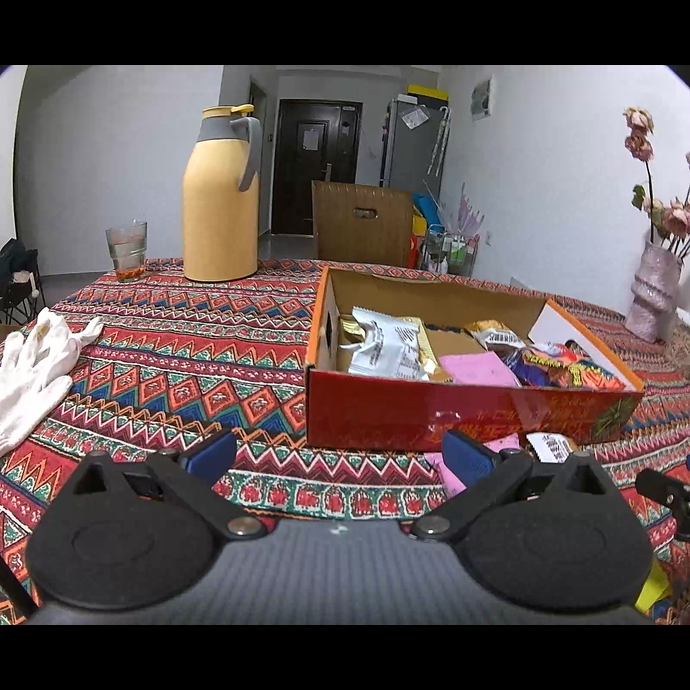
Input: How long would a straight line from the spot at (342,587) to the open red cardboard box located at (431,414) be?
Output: 17.7 centimetres
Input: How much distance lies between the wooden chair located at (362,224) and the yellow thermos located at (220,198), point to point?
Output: 74.7 centimetres
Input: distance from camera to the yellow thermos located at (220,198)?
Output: 44.6 centimetres
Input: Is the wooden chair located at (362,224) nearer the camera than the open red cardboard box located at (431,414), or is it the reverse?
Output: the open red cardboard box
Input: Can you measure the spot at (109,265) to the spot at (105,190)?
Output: 77.7 centimetres
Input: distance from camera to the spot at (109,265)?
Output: 254.3 centimetres
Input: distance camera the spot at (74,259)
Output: 246.2 centimetres
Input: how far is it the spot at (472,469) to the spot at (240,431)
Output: 17.9 centimetres
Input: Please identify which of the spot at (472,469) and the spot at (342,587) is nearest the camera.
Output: the spot at (342,587)
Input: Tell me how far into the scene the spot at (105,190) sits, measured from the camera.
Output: 214.4 centimetres
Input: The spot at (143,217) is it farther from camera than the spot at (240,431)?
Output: yes
